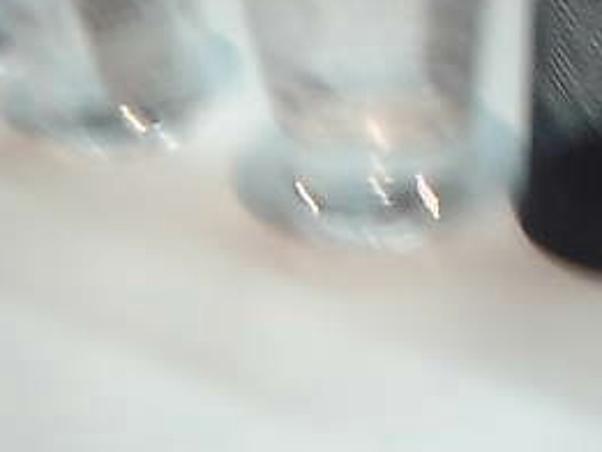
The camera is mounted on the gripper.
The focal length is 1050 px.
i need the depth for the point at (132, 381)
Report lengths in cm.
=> Close to 29.5 cm.
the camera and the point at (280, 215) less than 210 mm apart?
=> No
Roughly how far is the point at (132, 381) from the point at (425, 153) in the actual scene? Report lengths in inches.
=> Somewhere around 4.3 in.
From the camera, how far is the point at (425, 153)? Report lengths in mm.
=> 313 mm.
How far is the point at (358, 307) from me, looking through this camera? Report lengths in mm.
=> Maybe 308 mm.
